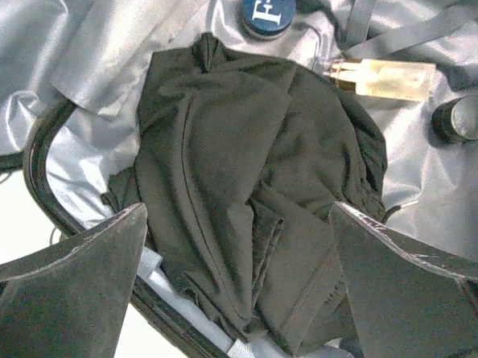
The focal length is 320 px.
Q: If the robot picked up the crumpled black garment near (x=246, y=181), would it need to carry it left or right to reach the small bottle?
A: right
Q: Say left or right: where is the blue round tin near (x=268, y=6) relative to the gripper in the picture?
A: right
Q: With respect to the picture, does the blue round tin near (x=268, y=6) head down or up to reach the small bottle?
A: down
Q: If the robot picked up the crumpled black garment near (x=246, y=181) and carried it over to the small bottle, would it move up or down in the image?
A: up
